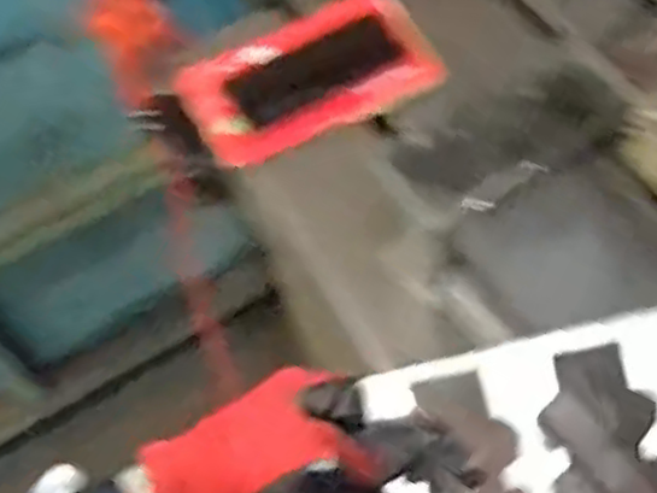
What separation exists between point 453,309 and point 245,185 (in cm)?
22.2

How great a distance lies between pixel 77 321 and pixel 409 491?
1194mm

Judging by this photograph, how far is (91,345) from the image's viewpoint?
1.557 meters

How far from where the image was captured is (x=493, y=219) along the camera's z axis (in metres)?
0.550

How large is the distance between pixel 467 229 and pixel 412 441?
19.7cm

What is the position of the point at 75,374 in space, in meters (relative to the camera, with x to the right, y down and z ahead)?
(-0.433, 0.227, 1.569)

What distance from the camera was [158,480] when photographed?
38.4 cm

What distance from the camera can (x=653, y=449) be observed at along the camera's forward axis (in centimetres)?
39.3

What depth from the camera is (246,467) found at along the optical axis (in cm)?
39.1

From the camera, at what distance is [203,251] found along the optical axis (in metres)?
1.511

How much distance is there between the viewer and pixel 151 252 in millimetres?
1480

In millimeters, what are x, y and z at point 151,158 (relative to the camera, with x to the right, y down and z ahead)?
(-254, -128, 1329)

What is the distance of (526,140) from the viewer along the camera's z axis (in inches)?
21.25

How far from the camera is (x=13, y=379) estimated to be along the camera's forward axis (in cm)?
155.4

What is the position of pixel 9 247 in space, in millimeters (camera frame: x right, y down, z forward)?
(-446, 5, 1294)
